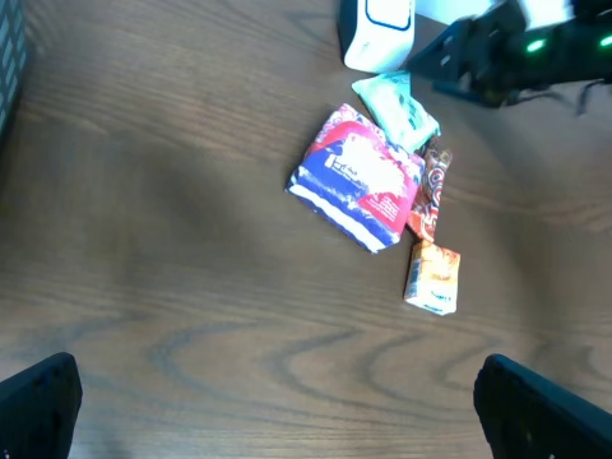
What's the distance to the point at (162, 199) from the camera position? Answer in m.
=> About 0.410 meters.
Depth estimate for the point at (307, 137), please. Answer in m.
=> About 0.514 meters.
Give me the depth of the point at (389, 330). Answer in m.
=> About 0.471 meters.
